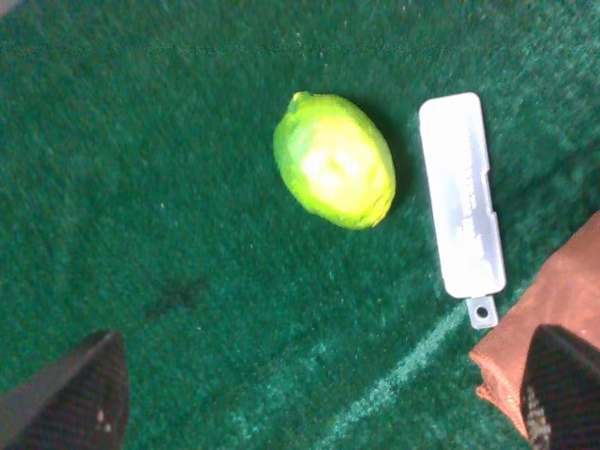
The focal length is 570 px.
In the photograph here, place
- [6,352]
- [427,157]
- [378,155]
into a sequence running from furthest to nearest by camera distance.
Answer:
[6,352] → [427,157] → [378,155]

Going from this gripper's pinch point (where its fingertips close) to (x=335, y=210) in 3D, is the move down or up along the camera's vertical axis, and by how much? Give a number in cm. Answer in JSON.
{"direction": "up", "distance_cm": 4.0}

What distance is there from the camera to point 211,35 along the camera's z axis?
369 mm

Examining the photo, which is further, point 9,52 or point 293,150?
point 9,52

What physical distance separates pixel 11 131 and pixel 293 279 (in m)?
0.210

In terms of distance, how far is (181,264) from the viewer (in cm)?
38.1

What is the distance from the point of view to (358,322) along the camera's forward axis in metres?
0.378

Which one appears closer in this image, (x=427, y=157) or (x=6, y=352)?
(x=427, y=157)

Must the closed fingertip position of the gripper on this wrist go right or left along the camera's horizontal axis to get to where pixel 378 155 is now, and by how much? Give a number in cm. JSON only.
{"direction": "right", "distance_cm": 3.7}

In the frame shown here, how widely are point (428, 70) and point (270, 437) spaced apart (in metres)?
0.263

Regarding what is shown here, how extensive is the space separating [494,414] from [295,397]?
13.2cm

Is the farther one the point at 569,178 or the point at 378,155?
the point at 569,178

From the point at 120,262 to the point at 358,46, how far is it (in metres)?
0.212

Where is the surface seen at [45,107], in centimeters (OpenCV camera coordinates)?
(-17.1, -7.9, 37.7)

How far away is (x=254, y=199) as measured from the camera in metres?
0.376

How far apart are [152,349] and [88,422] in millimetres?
290

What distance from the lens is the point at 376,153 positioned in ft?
1.044

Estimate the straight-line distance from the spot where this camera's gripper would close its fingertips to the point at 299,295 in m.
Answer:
0.256

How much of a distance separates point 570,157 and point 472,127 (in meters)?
0.069

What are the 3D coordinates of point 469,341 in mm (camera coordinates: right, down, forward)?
(108, 75, 377)

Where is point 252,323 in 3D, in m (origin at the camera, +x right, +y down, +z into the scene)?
(-0.035, 0.064, 0.381)

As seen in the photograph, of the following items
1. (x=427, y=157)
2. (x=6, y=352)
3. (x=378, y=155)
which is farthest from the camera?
(x=6, y=352)

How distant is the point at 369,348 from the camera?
379 mm

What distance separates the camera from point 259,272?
0.379m

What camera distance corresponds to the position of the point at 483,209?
1.176 ft

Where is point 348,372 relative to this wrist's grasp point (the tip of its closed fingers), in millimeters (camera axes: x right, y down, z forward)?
(25, 66, 257)

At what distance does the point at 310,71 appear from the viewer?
369 mm
